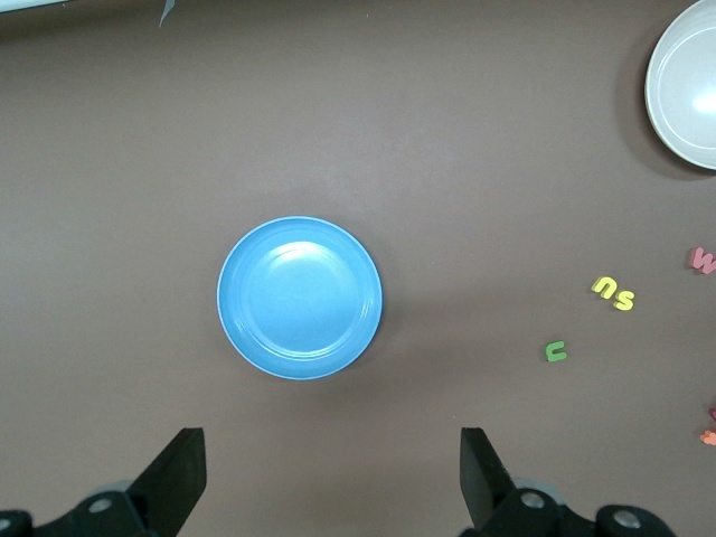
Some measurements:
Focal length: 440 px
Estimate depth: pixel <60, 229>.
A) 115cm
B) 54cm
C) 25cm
B
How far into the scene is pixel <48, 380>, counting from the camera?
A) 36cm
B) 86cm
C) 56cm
C
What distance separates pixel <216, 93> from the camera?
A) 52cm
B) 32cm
A
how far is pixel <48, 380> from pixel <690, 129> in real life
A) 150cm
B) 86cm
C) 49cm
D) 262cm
B
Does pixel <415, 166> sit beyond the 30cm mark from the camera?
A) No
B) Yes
B
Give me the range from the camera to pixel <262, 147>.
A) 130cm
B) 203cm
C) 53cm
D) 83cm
C
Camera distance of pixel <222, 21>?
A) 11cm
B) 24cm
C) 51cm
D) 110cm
C
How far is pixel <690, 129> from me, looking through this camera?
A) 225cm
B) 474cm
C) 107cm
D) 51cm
D
